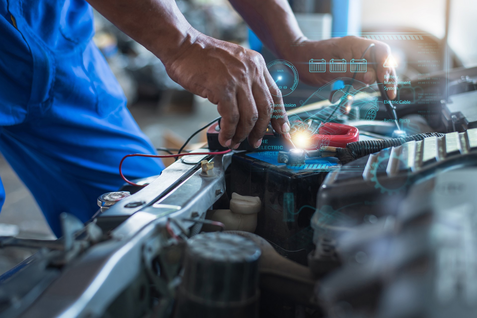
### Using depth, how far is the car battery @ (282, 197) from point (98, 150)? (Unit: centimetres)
44.9

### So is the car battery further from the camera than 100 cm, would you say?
No.

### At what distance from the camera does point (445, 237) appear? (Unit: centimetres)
44.2

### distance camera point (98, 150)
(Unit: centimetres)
94.5

